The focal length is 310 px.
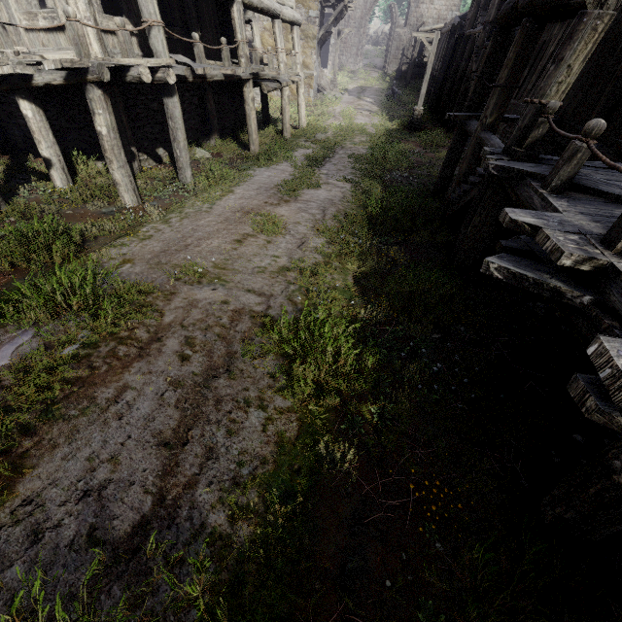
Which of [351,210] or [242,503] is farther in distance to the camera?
[351,210]

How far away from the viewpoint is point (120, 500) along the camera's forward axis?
2.52m

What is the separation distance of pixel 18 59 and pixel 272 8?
10440 millimetres

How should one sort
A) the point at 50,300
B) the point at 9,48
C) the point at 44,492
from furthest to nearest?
1. the point at 9,48
2. the point at 50,300
3. the point at 44,492

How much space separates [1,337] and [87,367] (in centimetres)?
131

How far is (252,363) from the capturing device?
3.77 m

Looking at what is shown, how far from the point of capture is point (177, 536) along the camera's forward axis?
7.77 ft

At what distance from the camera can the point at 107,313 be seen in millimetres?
4160

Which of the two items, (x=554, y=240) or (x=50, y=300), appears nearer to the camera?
(x=554, y=240)

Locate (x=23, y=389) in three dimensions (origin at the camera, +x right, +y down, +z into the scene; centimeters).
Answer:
(-293, 80, 318)

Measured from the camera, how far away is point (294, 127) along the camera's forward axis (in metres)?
19.1

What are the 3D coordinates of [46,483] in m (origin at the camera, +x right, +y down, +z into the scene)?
(-2.21, 1.44, 2.59)

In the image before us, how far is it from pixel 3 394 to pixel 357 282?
494cm

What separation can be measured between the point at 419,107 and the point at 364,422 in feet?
73.0

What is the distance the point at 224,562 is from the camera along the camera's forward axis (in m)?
2.32

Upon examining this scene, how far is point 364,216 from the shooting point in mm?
7762

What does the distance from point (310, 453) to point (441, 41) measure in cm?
4030

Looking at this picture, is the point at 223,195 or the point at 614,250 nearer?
the point at 614,250

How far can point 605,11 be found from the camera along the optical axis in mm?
3986

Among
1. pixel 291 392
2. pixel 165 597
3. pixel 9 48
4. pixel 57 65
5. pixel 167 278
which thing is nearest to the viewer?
pixel 165 597

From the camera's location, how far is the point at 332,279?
554 centimetres

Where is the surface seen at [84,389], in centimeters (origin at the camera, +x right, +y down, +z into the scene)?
(-244, 84, 335)

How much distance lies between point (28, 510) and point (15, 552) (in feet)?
0.92
